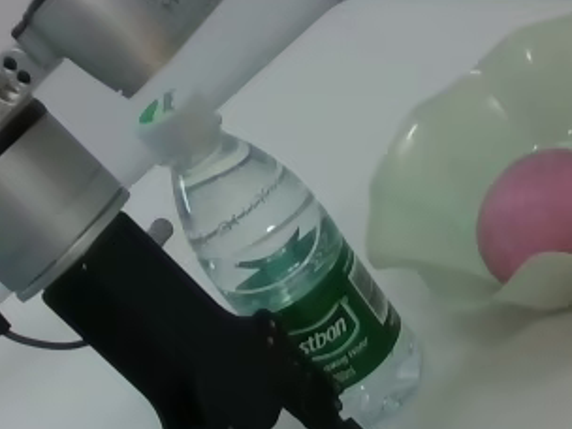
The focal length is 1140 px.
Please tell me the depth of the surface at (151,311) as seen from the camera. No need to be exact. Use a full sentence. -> Measured from the camera, the surface at (151,311) is 40 centimetres away.
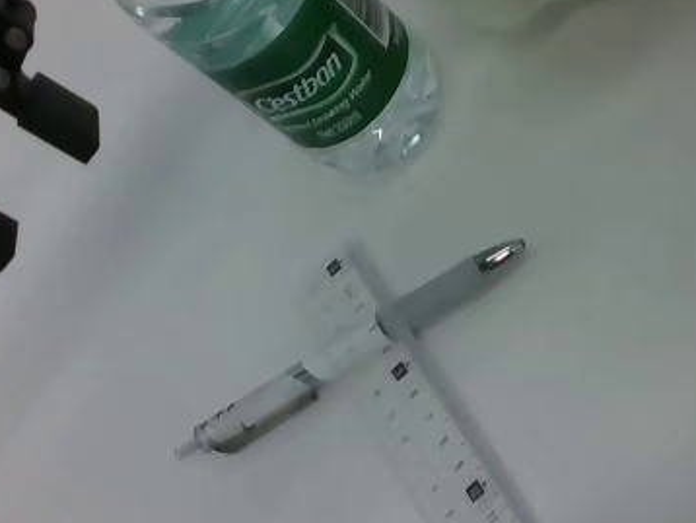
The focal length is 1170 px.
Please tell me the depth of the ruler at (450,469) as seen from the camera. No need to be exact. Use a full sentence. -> Measured from the camera, the ruler at (450,469) is 37 centimetres away.
